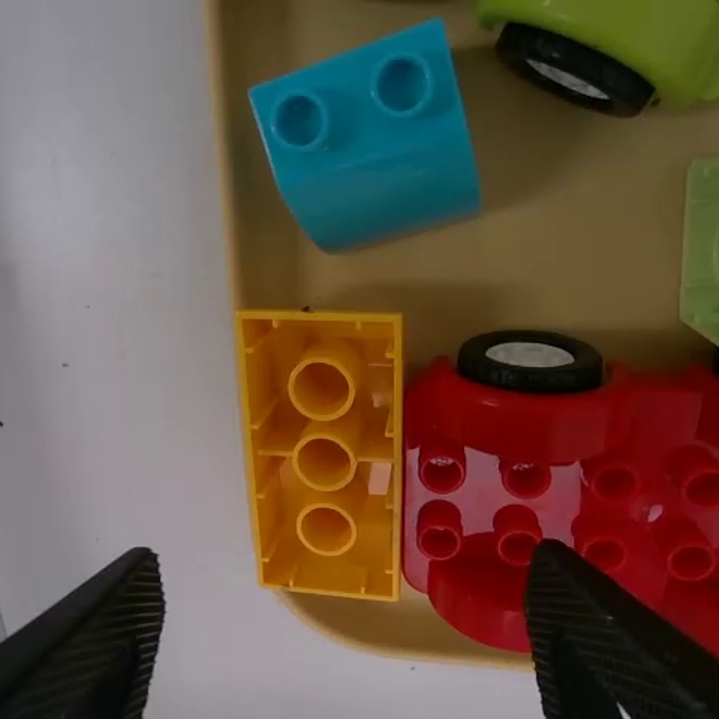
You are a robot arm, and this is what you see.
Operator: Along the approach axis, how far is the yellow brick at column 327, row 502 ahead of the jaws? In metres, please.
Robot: 0.028 metres
